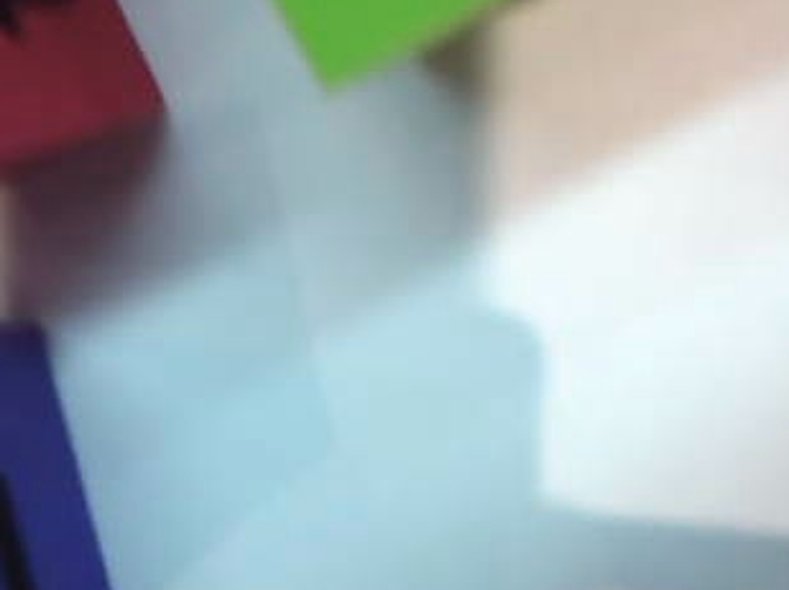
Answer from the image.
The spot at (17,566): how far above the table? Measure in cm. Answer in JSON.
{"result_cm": 2.3}
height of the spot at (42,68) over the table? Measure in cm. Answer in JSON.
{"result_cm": 3.0}
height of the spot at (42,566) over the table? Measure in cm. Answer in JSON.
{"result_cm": 1.7}
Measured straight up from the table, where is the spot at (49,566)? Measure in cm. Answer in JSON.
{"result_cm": 1.6}
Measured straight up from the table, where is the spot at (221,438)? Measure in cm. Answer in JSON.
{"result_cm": 0.0}
